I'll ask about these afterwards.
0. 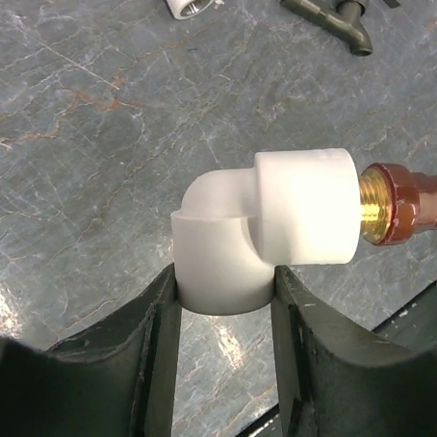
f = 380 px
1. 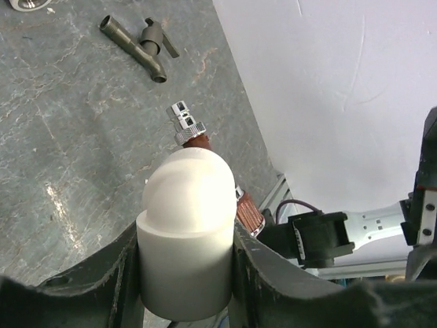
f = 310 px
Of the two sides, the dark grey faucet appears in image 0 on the right.
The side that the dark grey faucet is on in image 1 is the left.
